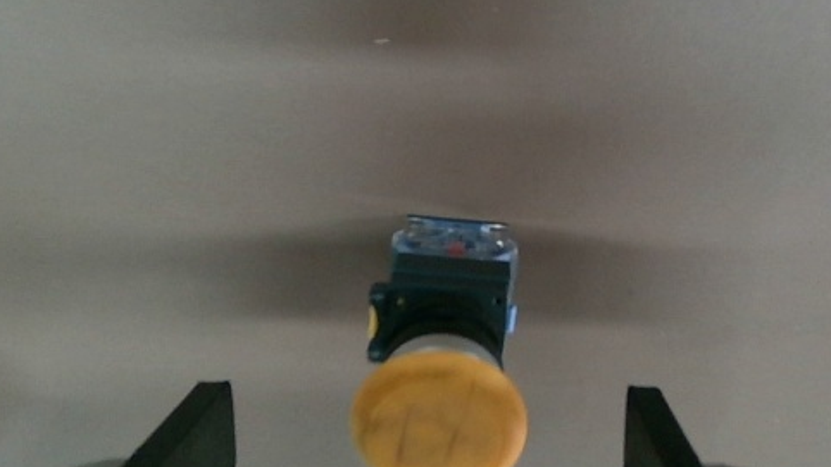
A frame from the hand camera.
The camera is separated from the yellow button at <438, 431> by 0.139 m.
